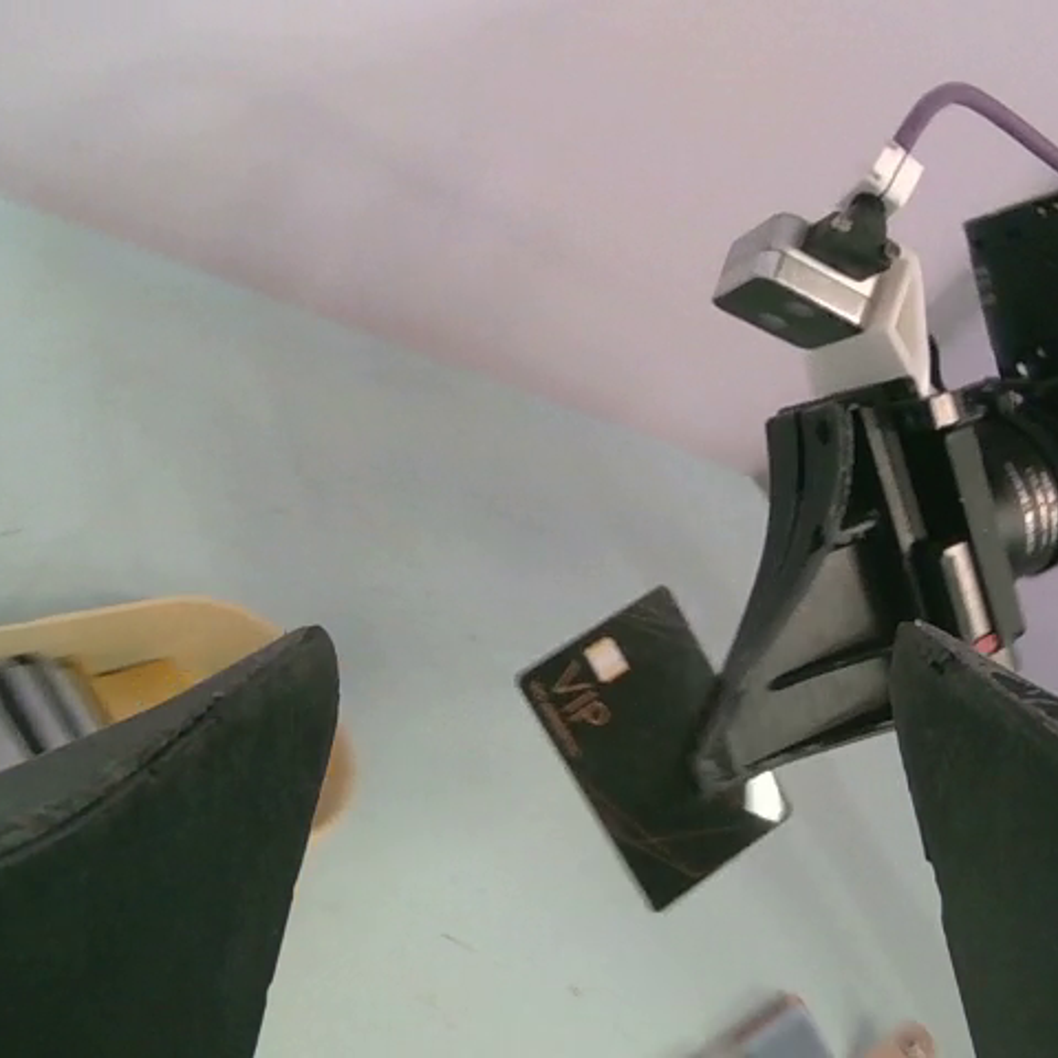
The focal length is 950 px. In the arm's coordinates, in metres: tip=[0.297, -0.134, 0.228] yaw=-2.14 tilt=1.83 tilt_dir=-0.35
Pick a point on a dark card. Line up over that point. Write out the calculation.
Dark card: pixel (620, 693)
Going straight down, the gripper lands: below the image
Error right in the image: about 0.058 m
Error up in the image: about 0.094 m
Image right, in the arm's axes = (cos(yaw), sin(yaw)) = (cos(-2.14), sin(-2.14)) = (-0.539, -0.842)
Image up, in the arm's axes = (-sin(yaw), cos(yaw)) = (0.842, -0.539)
Move = error right * image right + error up * image up = 0.058 * (-0.539, -0.842) + 0.094 * (0.842, -0.539) = (0.048, -0.100) m
New position = tip + move = (0.297, -0.134) + (0.048, -0.100) = (0.345, -0.234) m
Length of the move = sqrt(0.048^2 + (-0.100)^2) = 0.111 m
Lined up to begin with (within 0.02 m)? 0.111 >= 0.02, so no
